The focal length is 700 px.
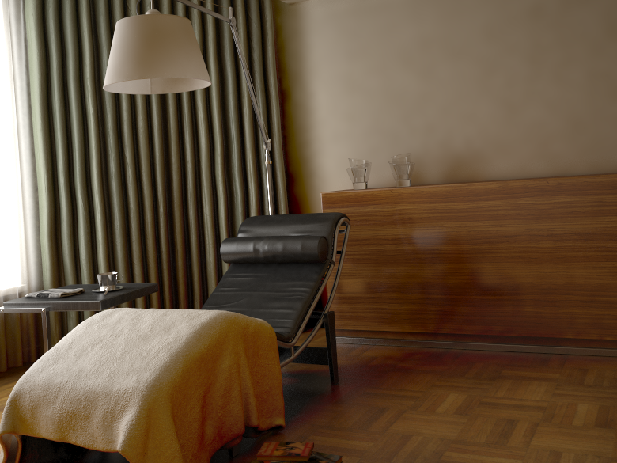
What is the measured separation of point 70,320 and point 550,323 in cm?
268

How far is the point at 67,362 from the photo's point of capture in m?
2.44

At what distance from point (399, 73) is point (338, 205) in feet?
3.10

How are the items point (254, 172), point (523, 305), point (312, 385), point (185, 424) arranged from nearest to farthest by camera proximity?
point (185, 424) < point (312, 385) < point (523, 305) < point (254, 172)

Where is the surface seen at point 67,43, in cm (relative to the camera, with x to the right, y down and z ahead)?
(-143, -111, 402)

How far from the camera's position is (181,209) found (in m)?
4.35

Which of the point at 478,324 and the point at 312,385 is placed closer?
the point at 312,385

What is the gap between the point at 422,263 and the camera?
3921 mm

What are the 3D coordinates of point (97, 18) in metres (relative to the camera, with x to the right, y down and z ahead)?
(-1.27, -1.28, 4.09)

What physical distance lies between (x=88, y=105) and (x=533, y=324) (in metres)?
2.78

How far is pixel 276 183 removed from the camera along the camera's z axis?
4500 millimetres

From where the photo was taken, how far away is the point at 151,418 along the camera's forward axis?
2.18 m

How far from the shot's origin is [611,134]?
12.6 feet

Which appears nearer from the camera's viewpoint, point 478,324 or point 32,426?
point 32,426

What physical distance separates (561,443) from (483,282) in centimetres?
135

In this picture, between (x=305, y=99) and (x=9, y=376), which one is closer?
(x=9, y=376)

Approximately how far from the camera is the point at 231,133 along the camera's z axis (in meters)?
4.40

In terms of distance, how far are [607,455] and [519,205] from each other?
5.06 ft

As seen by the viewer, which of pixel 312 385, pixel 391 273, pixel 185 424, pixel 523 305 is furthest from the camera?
pixel 391 273

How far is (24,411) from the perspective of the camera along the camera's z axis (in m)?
2.38

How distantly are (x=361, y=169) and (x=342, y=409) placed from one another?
62.5 inches

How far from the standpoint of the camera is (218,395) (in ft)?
8.13

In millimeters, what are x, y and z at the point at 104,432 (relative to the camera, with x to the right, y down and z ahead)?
(-632, 620, 2199)
